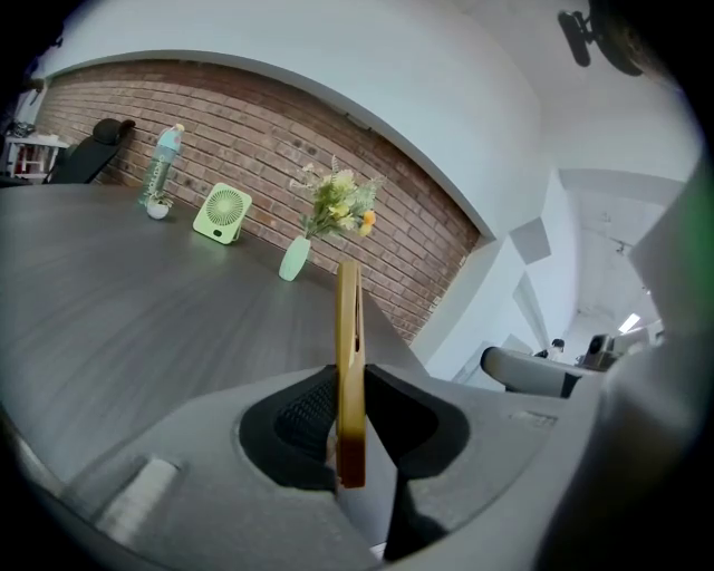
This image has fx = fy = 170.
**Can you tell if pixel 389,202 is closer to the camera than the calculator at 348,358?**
nope

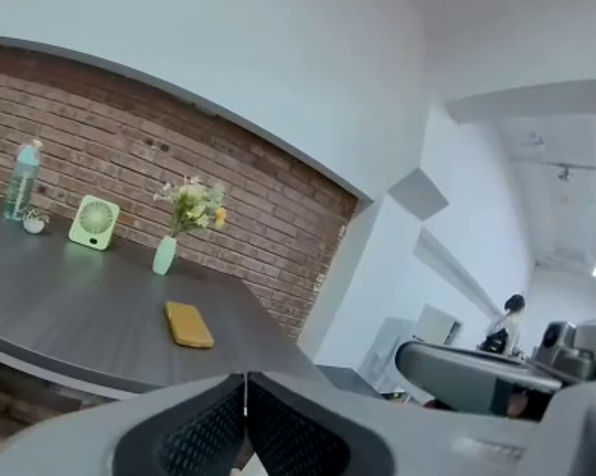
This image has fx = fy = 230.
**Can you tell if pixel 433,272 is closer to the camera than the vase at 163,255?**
nope

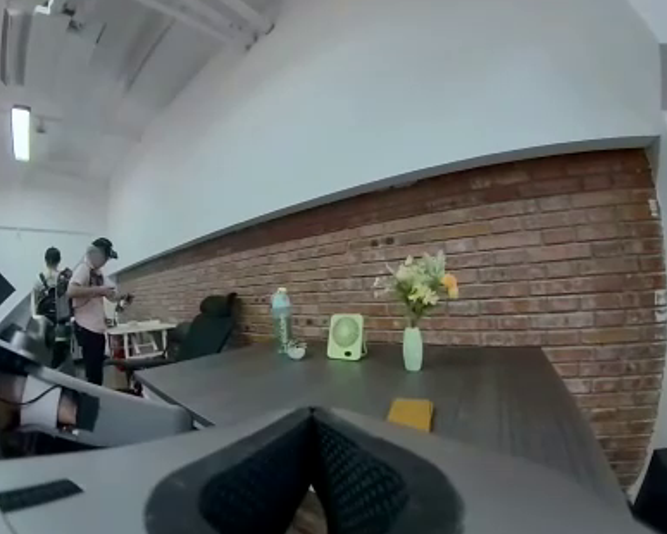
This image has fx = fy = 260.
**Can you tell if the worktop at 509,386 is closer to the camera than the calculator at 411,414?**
nope

